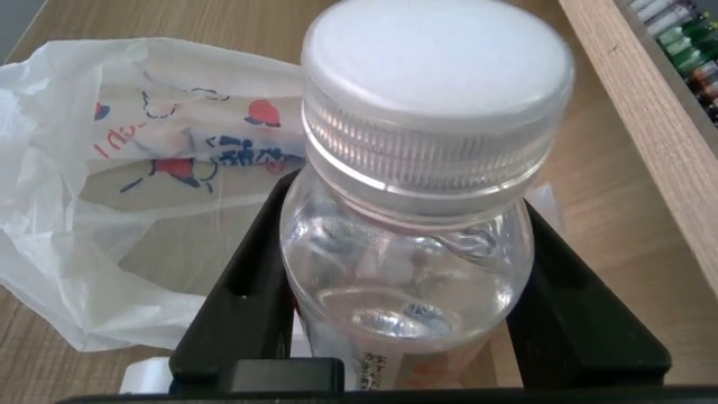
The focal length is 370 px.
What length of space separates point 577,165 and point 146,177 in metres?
0.376

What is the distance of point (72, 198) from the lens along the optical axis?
0.170 m

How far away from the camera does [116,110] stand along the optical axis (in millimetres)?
241

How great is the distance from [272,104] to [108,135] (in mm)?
118

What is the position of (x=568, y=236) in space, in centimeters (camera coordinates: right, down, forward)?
(19.8, 3.4, 34.5)

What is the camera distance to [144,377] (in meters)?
0.203

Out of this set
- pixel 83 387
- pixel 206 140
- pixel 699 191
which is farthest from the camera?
pixel 206 140

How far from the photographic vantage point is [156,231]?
26.8cm

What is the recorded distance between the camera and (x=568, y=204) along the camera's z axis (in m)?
0.348

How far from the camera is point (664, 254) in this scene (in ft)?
0.909

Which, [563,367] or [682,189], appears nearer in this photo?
[563,367]

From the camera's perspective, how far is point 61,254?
0.159 m

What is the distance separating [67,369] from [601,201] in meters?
0.416

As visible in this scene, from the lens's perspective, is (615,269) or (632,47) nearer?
(632,47)

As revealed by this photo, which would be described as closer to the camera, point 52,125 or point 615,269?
point 52,125

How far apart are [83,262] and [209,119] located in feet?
0.503

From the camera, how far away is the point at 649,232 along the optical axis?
0.944ft

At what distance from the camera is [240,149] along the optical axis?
12.69 inches

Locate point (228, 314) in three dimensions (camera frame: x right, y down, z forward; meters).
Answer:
(-0.028, 0.025, 0.079)

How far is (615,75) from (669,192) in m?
0.074

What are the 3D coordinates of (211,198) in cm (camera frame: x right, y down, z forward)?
(-12.3, -0.2, 30.5)

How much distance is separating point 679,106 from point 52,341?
362 mm

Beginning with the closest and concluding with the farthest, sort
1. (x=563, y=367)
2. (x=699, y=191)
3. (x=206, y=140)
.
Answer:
(x=563, y=367), (x=699, y=191), (x=206, y=140)
